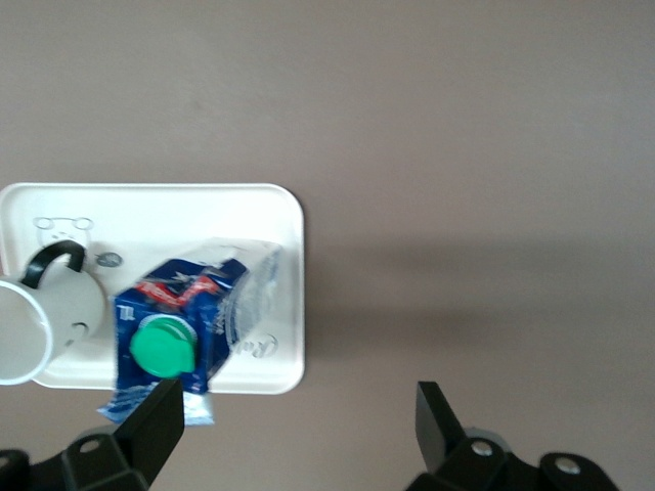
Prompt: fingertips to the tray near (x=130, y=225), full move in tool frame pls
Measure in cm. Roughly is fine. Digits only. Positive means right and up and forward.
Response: (-19, 5, 25)

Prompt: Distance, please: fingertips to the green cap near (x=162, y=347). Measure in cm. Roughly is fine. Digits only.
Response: 9

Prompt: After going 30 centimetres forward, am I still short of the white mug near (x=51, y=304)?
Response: no

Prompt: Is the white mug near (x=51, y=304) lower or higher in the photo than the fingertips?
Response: higher

